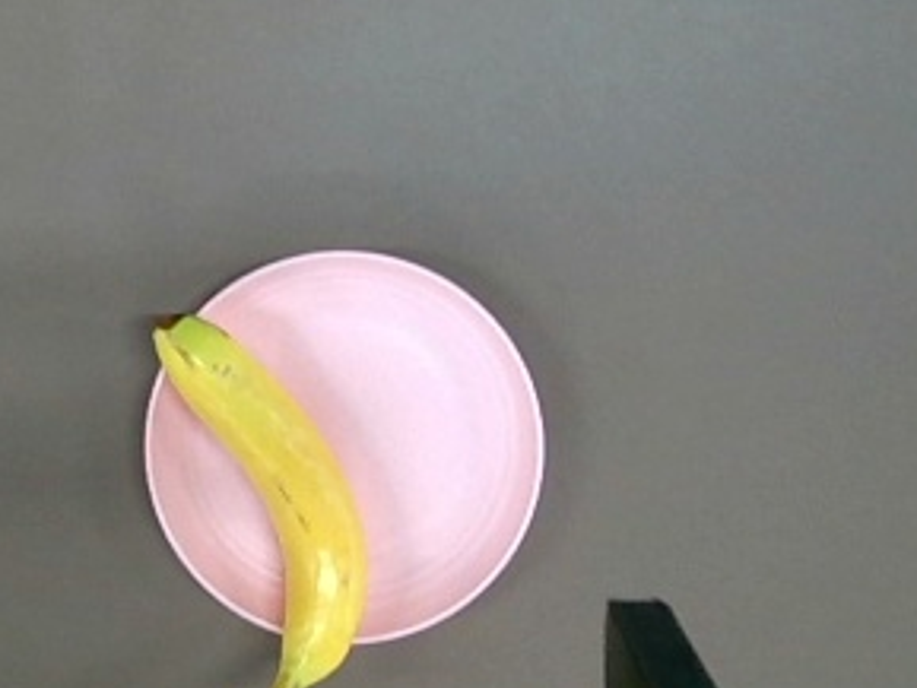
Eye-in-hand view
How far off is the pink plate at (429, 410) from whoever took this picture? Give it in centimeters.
62.1 centimetres
